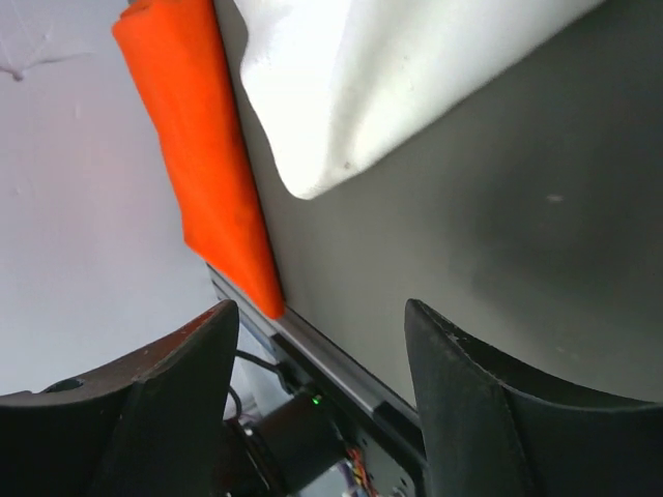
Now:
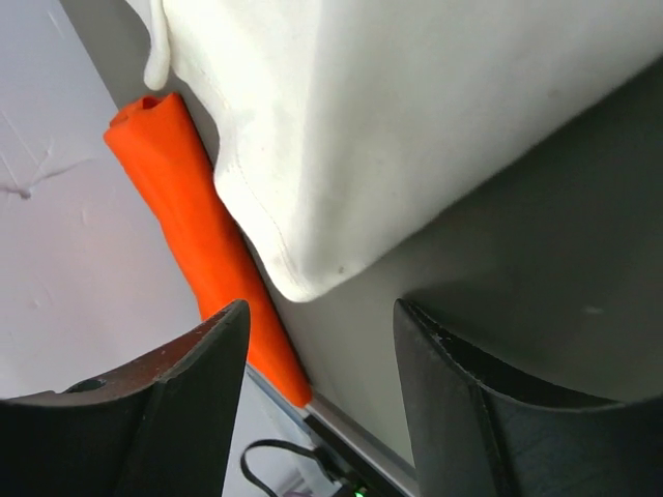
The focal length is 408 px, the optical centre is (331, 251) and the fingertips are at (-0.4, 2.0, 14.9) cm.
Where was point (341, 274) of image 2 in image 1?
[347, 170]
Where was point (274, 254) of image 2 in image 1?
[288, 143]
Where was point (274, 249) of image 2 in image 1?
[290, 137]
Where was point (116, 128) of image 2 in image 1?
[128, 20]
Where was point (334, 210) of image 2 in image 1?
[356, 102]
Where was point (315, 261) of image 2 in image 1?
[328, 153]
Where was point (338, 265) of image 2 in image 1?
[345, 161]
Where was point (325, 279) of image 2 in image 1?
[332, 174]
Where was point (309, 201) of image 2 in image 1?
[337, 89]
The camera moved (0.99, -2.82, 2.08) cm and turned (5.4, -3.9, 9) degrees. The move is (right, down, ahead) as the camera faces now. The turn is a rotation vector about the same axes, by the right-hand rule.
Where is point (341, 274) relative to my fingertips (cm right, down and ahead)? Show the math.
In image 1: (347, 170)
Lens distortion: small
Corrected for the turn = (347, 170) rotated by (-5.4, 3.9, -9) degrees = (365, 205)
Disparity in y = 205 − 274 = -69 px
Pixels from centre = 205 − 251 = -46 px
Depth = (focal length × move down − pixels from centre × move ahead) ÷ disparity = (408 × (-2.82) − (-46) × 2.08) ÷ (-69) = (-1150.56 − (-95.68)) ÷ (-69) = -1054.88 ÷ (-69) = 15.3 cm
Right of the camera = (x − centre x) × depth ÷ focal length = (341 − 331) × 15.3 ÷ 408 = 0.4 cm
Down from the camera = (y − centre y) × depth ÷ focal length = (274 − 251) × 15.3 ÷ 408 = 0.9 cm
From the fingertips = (right, down, depth) − fingertips = (0.4, 0.9, 15.3) − (-0.4, 2.0, 14.9) = (0.8, -1.1, 0.4) cm
Between the fingers? maybe
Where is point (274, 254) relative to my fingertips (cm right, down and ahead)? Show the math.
In image 1: (288, 143)
Lens distortion: small
Corrected for the turn = (288, 143) rotated by (-5.4, 3.9, -9) degrees = (303, 189)
Disparity in y = 189 − 254 = -65 px
Pixels from centre = 189 − 251 = -62 px
Depth = (focal length × move down − pixels from centre × move ahead) ÷ disparity = (408 × (-2.82) − (-62) × 2.08) ÷ (-65) = (-1150.56 − (-128.96)) ÷ (-65) = -1021.6 ÷ (-65) = 15.7 cm
Right of the camera = (x − centre x) × depth ÷ focal length = (274 − 331) × 15.7 ÷ 408 = -2.2 cm
Down from the camera = (y − centre y) × depth ÷ focal length = (254 − 251) × 15.7 ÷ 408 = 0.1 cm
From the fingertips = (right, down, depth) − fingertips = (-2.2, 0.1, 15.7) − (-0.4, 2.0, 14.9) = (-1.8, -1.9, 0.8) cm
Between the fingers? no
